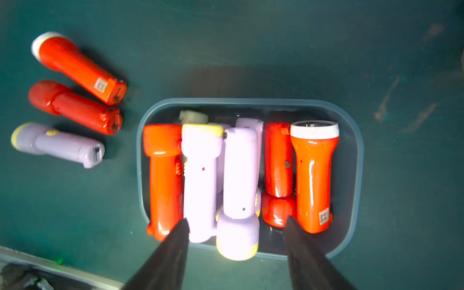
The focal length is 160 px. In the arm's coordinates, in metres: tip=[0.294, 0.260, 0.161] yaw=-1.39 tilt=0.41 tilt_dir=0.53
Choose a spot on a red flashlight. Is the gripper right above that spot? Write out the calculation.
Red flashlight: pixel (52, 98)
Where the gripper would land: (242, 183)
Offset right in the picture: about -0.274 m
Offset up in the picture: about 0.090 m
Picture right, in the arm's axes = (cos(yaw), sin(yaw)) = (cos(-1.39), sin(-1.39)) = (0.180, -0.984)
Picture up, in the arm's axes = (-sin(yaw), cos(yaw)) = (0.984, 0.180)
Move = offset right * picture right + offset up * picture up = -0.274 * (0.180, -0.984) + 0.090 * (0.984, 0.180) = (0.039, 0.286) m
Goal = tip + move = (0.294, 0.260) + (0.039, 0.286) = (0.333, 0.546) m
Distance to move = sqrt(0.039^2 + 0.286^2) = 0.289 m
Lined up (within 0.02 m)? 0.289 >= 0.02, so no
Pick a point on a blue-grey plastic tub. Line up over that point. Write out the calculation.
Blue-grey plastic tub: pixel (342, 185)
Where the gripper would land: (242, 183)
Offset right in the picture: about 0.110 m
Offset up in the picture: about -0.006 m
Picture right, in the arm's axes = (cos(yaw), sin(yaw)) = (cos(-1.39), sin(-1.39)) = (0.180, -0.984)
Picture up, in the arm's axes = (-sin(yaw), cos(yaw)) = (0.984, 0.180)
Move = offset right * picture right + offset up * picture up = 0.110 * (0.180, -0.984) + (-0.006) * (0.984, 0.180) = (0.014, -0.109) m
Goal = tip + move = (0.294, 0.260) + (0.014, -0.109) = (0.308, 0.151) m
Distance to move = sqrt(0.014^2 + (-0.109)^2) = 0.110 m
Lined up already (within 0.02 m)? 0.110 >= 0.02, so no
